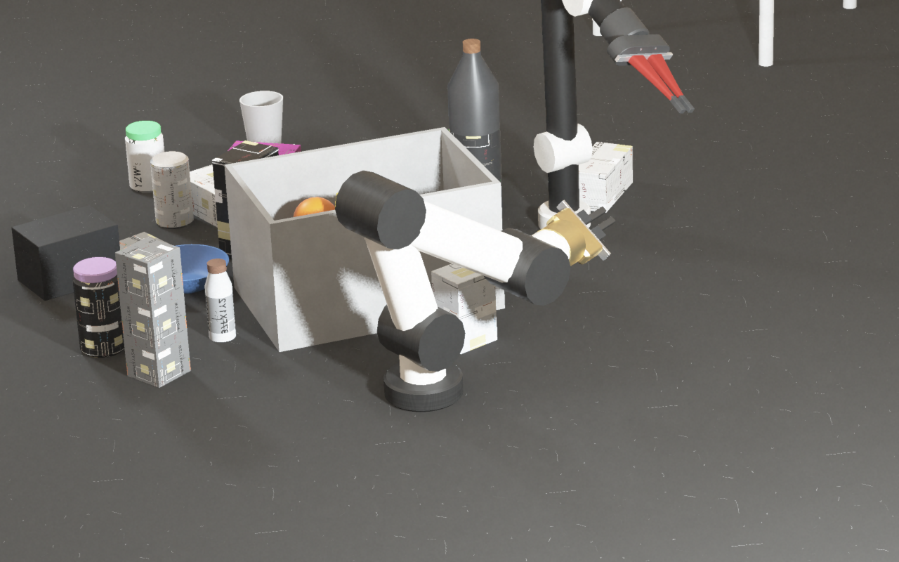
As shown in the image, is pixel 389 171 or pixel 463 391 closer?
pixel 463 391

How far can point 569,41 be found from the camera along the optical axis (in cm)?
439.8

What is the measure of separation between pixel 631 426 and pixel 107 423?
78.2cm

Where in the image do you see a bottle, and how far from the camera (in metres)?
(219,302), 4.168 metres

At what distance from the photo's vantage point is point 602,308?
425.7 centimetres

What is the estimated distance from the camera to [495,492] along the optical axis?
146.88 inches

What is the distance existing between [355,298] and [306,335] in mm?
96

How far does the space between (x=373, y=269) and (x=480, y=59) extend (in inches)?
20.76

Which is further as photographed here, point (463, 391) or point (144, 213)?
point (144, 213)

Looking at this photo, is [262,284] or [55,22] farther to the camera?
[55,22]

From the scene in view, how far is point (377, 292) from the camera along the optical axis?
4177mm

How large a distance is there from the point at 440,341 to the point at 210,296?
0.441m

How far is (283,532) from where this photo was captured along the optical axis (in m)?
3.653

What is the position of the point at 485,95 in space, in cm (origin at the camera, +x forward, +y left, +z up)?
(450.2, -6.2, 31.6)

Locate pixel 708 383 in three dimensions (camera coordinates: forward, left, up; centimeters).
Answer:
(400.5, -39.2, -15.6)

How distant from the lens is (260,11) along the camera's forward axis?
562.5 cm

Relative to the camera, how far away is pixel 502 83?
5.186 meters

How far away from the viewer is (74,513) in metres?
3.722
